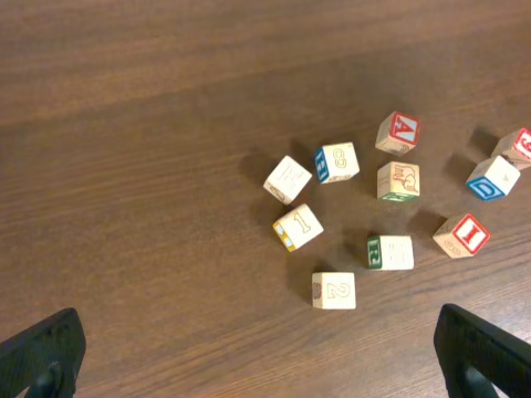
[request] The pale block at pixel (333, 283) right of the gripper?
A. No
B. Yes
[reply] B
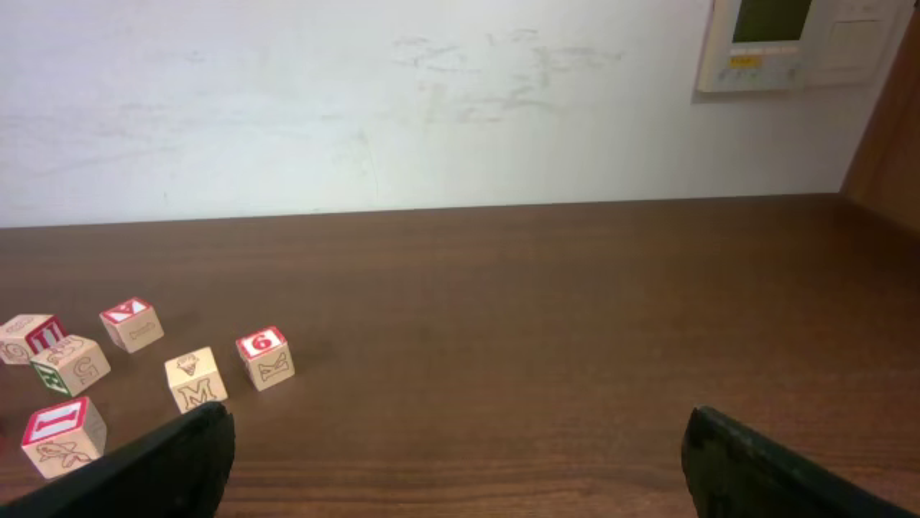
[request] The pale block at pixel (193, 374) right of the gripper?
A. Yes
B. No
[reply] B
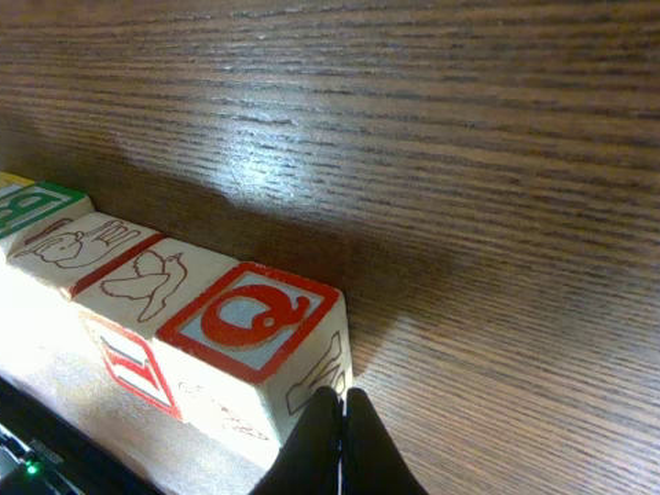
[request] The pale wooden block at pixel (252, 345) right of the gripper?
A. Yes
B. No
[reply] B
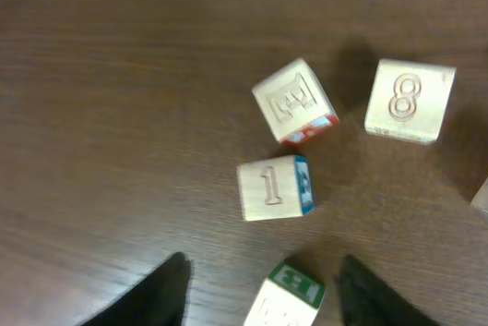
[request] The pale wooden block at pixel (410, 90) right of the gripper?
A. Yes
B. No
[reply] A
